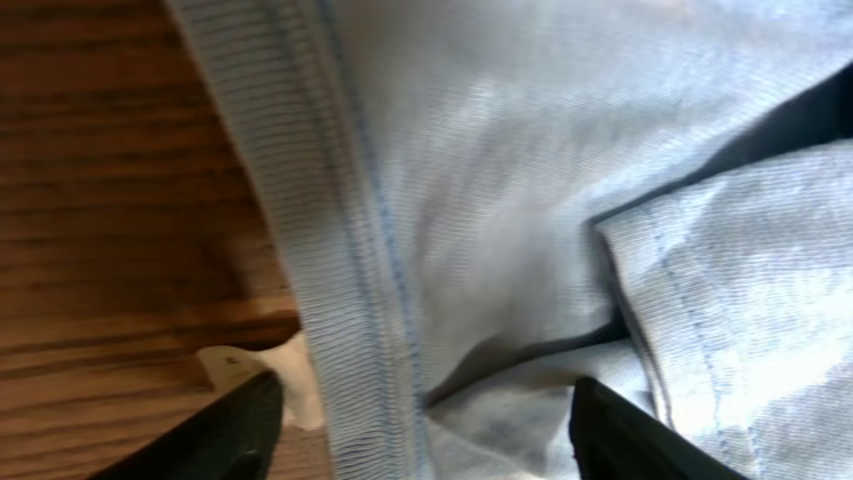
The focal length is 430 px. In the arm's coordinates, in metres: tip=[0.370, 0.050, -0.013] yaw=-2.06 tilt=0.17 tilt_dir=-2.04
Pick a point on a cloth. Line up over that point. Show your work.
Cloth: at (457, 128)
Where the gripper would land: (423, 394)
Offset right in the image ≈ 0.005 m
Offset up in the image ≈ 0.058 m
Image right, in the arm's axes = (cos(yaw), sin(yaw)) = (cos(-2.06), sin(-2.06)) = (-0.470, -0.883)
Image up, in the arm's axes = (-sin(yaw), cos(yaw)) = (0.883, -0.470)
Move = offset right × image right + offset up × image up = 0.005 × (-0.470, -0.883) + 0.058 × (0.883, -0.470) = (0.049, -0.032) m
New position = tip + move = (0.370, 0.050) + (0.049, -0.032) = (0.419, 0.018) m
Distance to move = √(0.049² + (-0.032)²) = 0.059 m
Already lined up (within 0.02 m)? 0.059 ≥ 0.02, so no
